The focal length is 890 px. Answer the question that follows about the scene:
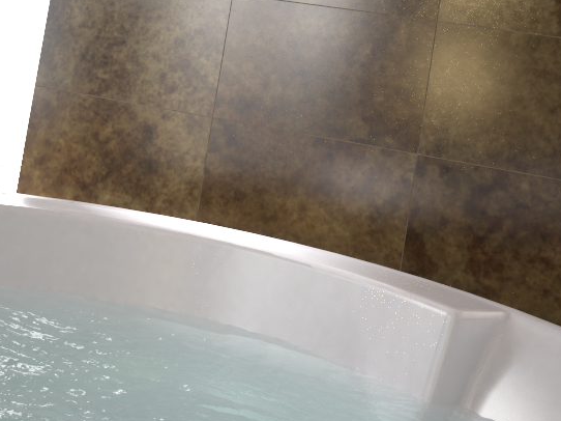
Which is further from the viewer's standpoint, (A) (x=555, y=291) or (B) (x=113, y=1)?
(B) (x=113, y=1)

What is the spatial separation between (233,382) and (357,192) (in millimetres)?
1199

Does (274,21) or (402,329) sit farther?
(274,21)

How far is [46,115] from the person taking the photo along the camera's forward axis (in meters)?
2.70

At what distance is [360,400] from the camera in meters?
1.32

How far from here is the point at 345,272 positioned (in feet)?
4.97

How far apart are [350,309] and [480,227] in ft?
3.17

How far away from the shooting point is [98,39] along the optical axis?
2.63m

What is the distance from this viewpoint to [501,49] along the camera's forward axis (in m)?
2.30

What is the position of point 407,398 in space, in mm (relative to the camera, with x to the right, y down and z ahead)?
(182, 262, 1369)

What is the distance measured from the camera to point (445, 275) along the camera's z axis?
2.40 metres

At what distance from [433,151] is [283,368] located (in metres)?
1.11

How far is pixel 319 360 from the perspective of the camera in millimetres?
1479

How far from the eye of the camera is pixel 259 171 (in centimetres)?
252

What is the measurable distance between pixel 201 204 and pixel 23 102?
4.61ft

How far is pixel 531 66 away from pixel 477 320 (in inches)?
43.1

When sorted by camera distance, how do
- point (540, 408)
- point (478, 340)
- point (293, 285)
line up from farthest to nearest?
1. point (293, 285)
2. point (478, 340)
3. point (540, 408)

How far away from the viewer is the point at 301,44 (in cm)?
245

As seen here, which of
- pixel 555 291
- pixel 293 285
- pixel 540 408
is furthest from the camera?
pixel 555 291

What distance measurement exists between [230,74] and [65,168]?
59 cm

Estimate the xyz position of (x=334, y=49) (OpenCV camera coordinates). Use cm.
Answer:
(15, -44, 243)

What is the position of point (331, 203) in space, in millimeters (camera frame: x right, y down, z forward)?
(139, -21, 2473)
